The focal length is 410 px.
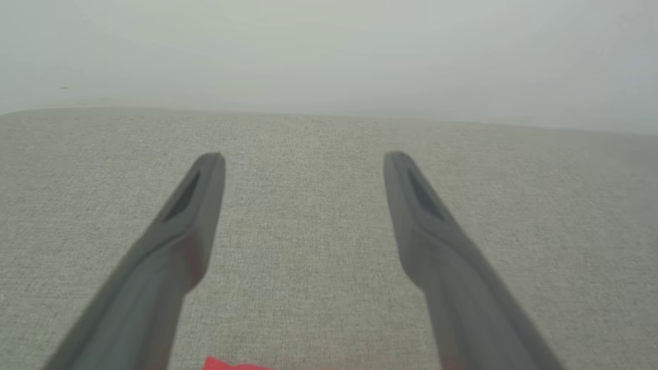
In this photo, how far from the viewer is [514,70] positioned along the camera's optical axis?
63.5 centimetres

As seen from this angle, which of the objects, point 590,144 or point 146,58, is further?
point 146,58

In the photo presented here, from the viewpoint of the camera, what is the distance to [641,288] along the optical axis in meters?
0.288

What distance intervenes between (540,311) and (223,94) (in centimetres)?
53.6

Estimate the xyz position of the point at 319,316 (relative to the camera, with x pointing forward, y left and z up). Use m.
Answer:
(0.258, 0.006, -0.079)

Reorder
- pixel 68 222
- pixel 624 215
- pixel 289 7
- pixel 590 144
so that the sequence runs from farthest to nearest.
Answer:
pixel 289 7, pixel 590 144, pixel 624 215, pixel 68 222

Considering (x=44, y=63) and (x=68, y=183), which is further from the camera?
(x=44, y=63)

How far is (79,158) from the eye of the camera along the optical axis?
37.2cm

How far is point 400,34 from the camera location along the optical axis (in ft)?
1.941

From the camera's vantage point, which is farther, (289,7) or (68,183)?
(289,7)

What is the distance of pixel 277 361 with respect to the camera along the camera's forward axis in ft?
0.773

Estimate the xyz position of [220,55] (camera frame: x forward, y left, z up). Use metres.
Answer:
(0.605, 0.169, 0.201)

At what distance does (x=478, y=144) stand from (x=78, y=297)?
0.378m

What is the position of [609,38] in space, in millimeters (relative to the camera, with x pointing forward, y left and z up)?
(607, -436, 227)

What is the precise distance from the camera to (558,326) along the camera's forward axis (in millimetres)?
262

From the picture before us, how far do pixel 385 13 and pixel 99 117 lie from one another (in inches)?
15.99

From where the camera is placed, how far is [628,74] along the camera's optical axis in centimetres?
64.6

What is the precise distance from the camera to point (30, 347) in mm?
230

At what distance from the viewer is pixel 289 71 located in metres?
0.623

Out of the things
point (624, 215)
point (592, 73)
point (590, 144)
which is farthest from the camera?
point (592, 73)

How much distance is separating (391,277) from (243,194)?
138 millimetres

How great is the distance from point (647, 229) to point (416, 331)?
0.749 ft
